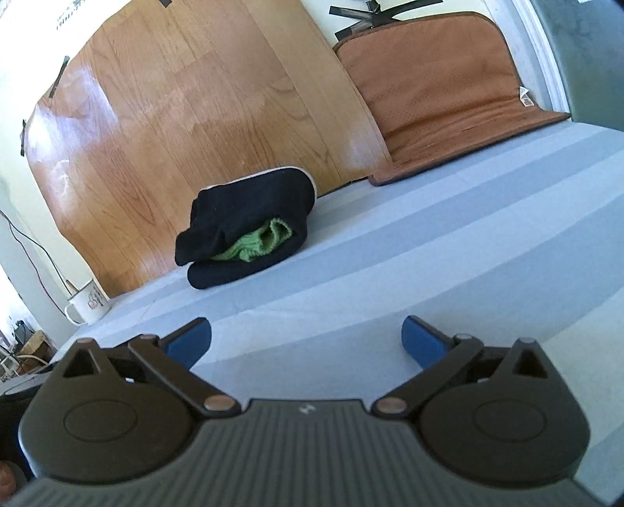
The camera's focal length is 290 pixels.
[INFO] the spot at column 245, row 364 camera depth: 187 millimetres
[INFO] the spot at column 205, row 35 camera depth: 377 millimetres
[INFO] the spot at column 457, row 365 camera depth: 70 millimetres
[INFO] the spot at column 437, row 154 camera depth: 345 millimetres
